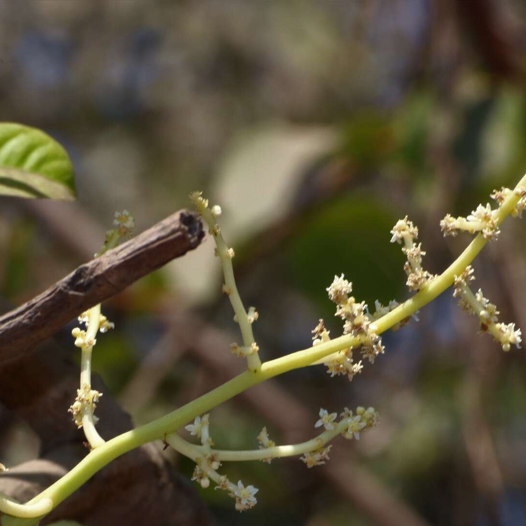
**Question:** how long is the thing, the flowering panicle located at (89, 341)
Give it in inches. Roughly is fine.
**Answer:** It's 2 inches long.

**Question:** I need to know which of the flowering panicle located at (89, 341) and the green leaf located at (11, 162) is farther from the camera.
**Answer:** The green leaf sits farther back.

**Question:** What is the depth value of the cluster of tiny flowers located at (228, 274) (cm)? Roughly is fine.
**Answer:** 29 centimeters or so.

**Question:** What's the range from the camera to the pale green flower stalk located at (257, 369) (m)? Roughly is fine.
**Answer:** Its depth is about 0.28 meters.

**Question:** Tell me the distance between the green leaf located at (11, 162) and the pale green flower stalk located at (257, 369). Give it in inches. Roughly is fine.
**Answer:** It's about 4 inches.

